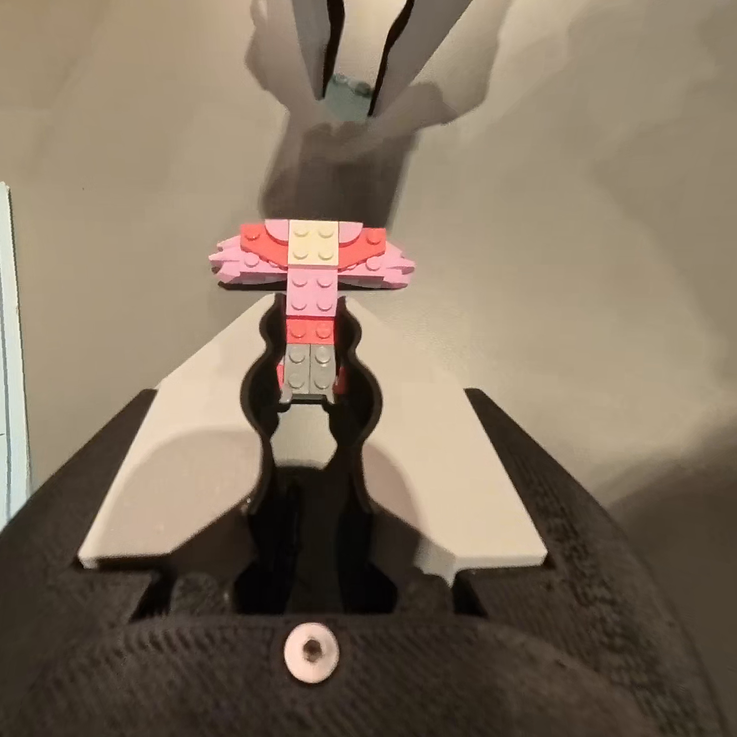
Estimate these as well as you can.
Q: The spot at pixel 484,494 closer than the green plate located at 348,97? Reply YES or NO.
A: YES
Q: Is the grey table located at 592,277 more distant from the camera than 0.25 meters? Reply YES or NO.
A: NO
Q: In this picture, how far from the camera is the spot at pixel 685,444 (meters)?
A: About 0.158 meters.
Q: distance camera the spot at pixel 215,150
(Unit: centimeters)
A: The camera is 16.4 centimeters from the spot at pixel 215,150.
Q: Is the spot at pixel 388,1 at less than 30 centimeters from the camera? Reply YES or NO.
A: YES
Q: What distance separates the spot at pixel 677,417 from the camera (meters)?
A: The camera is 0.159 meters from the spot at pixel 677,417.
